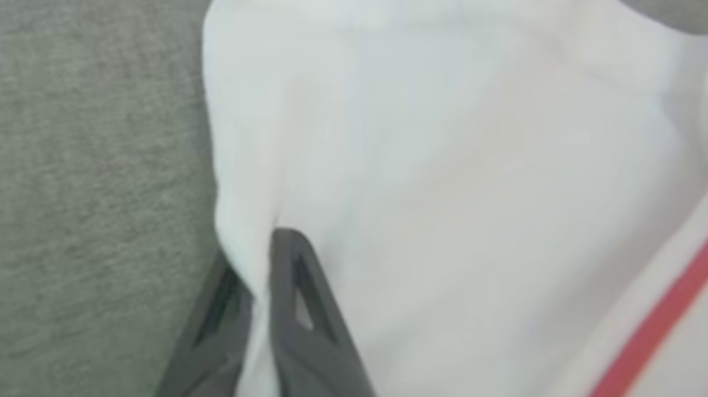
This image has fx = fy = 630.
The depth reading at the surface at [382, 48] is 12.9 centimeters.
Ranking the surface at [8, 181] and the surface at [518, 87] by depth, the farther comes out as the surface at [518, 87].
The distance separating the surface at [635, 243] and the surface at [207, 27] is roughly 8.9 centimeters.
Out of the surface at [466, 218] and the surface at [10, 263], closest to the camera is the surface at [10, 263].
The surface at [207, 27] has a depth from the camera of 11.9 centimeters.
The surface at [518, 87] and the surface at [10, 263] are 9.9 centimeters apart.
